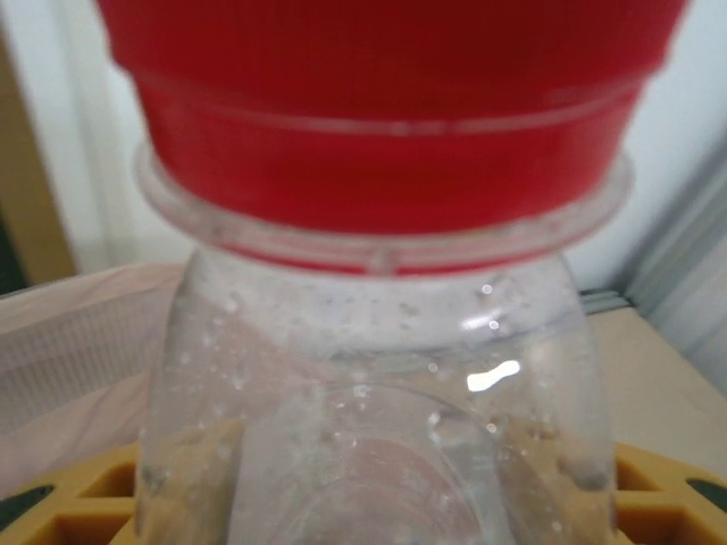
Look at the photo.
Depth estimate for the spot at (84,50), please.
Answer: 14.3 inches
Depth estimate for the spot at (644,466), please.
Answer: 2.6 inches
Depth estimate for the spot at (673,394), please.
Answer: 28.1 inches
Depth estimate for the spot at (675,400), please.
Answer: 27.8 inches
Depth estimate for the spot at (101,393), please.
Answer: 12.5 inches
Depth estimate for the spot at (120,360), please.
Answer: 12.4 inches
